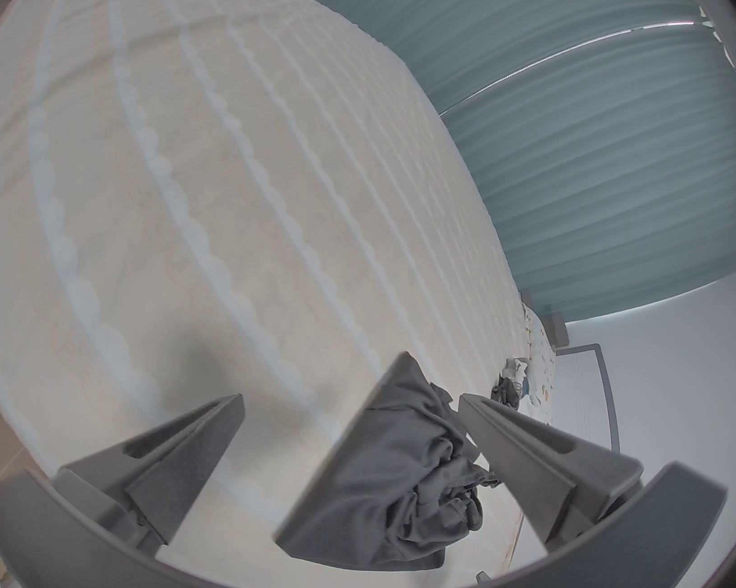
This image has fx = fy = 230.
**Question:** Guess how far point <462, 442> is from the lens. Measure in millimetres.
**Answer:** 260 mm.

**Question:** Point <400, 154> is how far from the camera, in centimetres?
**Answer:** 39.9 cm.

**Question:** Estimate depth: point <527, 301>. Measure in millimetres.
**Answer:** 1511 mm.

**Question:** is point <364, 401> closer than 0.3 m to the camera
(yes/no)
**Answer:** Yes.

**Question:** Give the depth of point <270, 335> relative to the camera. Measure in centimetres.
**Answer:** 15.2 cm.

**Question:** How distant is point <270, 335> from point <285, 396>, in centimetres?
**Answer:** 4.5 cm.

